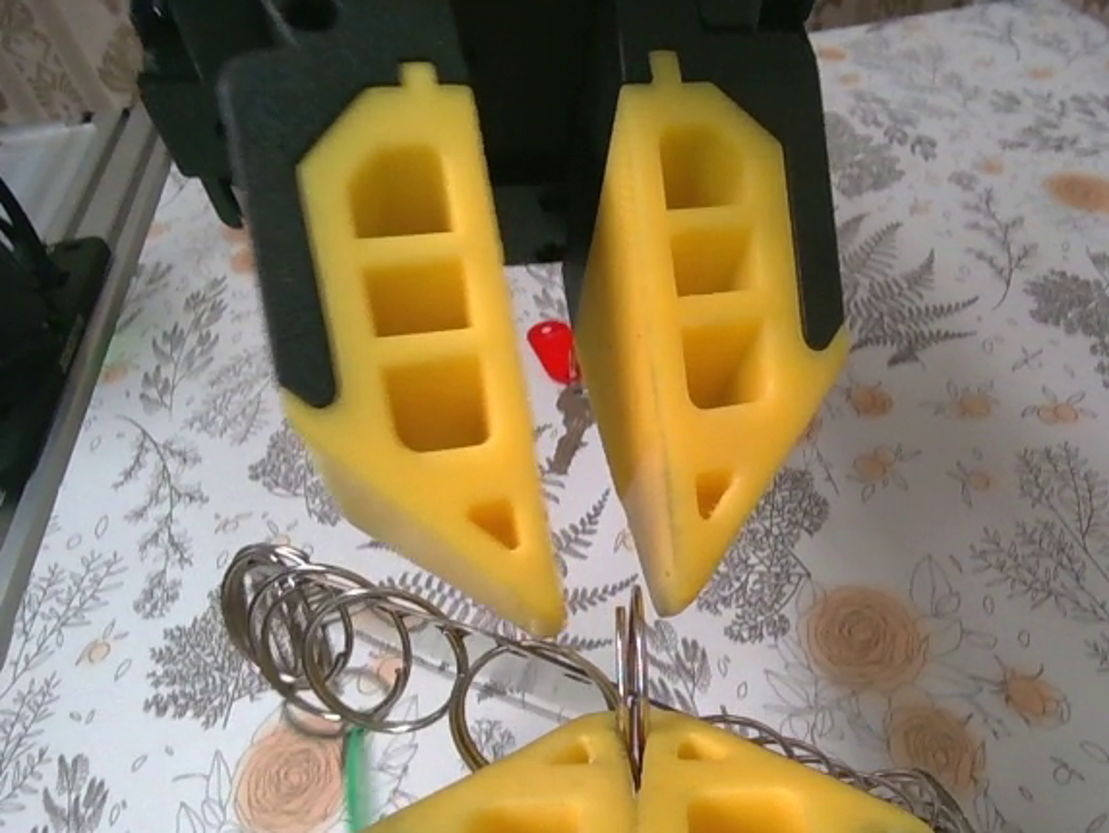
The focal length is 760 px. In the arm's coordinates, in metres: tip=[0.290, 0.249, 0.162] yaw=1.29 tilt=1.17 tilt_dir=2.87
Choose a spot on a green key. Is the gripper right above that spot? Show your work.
Green key: at (359, 762)
Where the gripper would land: below the image
Error right in the image ≈ -0.094 m
Error up in the image ≈ 0.057 m
Image right, in the arm's axes = (cos(yaw), sin(yaw)) = (cos(1.29), sin(1.29)) = (0.277, 0.961)
Image up, in the arm's axes = (-sin(yaw), cos(yaw)) = (-0.961, 0.277)
Move = error right * image right + error up * image up = -0.094 * (0.277, 0.961) + 0.057 * (-0.961, 0.277) = (-0.081, -0.075) m
New position = tip + move = (0.290, 0.249) + (-0.081, -0.075) = (0.209, 0.174) m
Distance to move = sqrt((-0.081)^2 + (-0.075)^2) = 0.110 m
Lined up (within 0.02 m)? 0.110 >= 0.02, so no
